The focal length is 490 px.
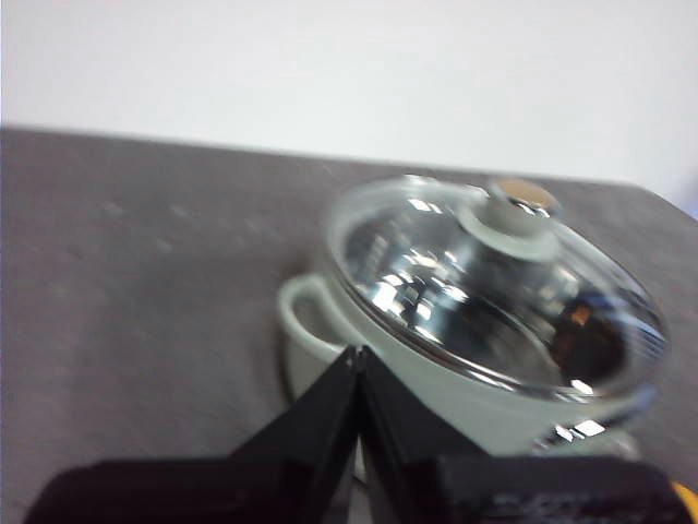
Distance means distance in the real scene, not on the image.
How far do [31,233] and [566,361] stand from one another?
48.9 centimetres

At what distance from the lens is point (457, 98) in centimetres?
80.3

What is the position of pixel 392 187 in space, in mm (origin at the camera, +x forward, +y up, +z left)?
(401, 61, -28)

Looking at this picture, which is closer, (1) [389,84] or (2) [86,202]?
(2) [86,202]

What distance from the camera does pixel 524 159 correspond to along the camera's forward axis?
920 mm

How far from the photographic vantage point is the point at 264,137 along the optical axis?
0.739 meters

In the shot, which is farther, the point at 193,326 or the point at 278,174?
the point at 278,174

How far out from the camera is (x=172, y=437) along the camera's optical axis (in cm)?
32.8

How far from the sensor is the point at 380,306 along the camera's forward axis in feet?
0.889

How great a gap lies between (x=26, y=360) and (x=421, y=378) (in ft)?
0.917

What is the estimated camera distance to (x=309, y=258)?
0.540 meters

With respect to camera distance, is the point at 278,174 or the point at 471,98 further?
the point at 471,98

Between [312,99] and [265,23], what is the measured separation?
120 mm

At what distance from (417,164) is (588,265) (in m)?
0.487

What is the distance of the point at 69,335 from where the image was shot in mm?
375

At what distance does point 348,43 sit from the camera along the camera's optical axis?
0.697m

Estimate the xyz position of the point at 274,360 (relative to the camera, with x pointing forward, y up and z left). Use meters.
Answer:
(0.406, -0.080, 0.068)
